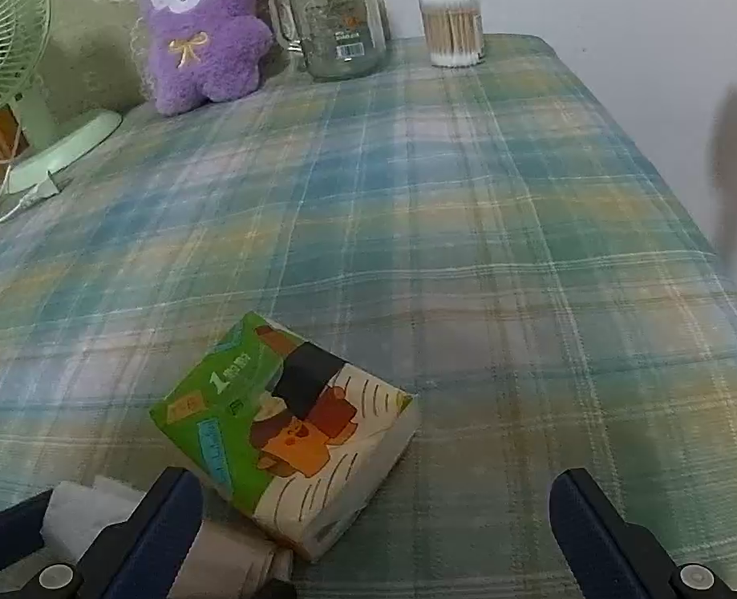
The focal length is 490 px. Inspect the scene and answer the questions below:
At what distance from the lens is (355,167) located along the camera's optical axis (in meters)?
0.296

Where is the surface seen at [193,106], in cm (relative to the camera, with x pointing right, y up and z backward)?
(-18.6, 21.0, -47.9)

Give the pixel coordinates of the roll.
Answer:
(218, 559)

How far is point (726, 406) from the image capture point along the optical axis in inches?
5.28

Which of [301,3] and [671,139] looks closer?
[301,3]

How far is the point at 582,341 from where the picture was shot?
16.8cm

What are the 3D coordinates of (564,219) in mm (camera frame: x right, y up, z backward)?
(94, 40, -223)

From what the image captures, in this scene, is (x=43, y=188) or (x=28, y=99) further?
(x=28, y=99)

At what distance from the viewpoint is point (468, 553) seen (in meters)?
0.122

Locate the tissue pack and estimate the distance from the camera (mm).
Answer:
[289,424], 139 mm

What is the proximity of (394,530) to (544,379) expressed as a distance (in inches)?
2.82

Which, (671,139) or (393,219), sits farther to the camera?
(671,139)

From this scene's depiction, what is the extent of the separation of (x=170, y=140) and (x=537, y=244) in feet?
1.161

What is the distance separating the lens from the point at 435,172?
0.895 feet

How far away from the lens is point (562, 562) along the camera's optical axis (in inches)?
4.48

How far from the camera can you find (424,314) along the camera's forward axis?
192mm

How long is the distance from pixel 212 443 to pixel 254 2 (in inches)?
18.73

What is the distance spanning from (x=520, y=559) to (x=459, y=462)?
0.037 metres

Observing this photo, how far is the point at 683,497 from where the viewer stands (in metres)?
0.117
